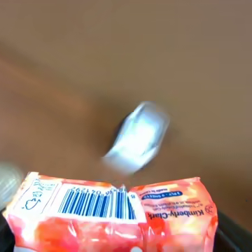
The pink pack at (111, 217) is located 2.8 cm from the end effector's fingertips.
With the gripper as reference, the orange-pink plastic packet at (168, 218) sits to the right.
